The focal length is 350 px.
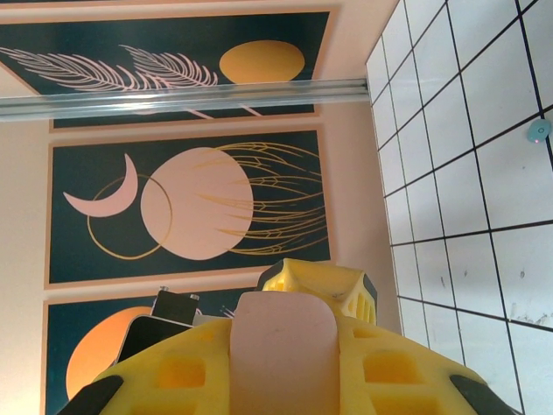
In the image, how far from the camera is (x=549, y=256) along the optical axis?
0.321 meters

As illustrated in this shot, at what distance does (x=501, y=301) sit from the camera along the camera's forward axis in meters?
0.388

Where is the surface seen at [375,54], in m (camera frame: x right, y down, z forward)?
(0.201, -0.308, 0.697)

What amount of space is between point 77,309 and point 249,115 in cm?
57.6

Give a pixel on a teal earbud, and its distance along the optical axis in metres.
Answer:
(541, 130), 0.311 metres

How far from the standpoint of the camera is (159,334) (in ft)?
0.558

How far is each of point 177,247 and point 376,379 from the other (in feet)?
2.422

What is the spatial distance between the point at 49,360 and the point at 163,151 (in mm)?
504

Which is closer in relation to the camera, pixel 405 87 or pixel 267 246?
pixel 405 87

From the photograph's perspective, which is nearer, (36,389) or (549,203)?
(549,203)

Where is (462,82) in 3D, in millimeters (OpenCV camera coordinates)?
(231, -155, 427)

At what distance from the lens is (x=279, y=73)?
77.0cm

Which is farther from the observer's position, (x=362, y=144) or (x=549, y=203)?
(x=362, y=144)

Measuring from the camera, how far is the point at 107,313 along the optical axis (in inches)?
28.76

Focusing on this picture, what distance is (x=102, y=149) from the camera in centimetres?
79.3

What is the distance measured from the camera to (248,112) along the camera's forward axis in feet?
2.715

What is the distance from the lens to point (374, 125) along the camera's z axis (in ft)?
2.426

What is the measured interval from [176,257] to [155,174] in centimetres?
19.7
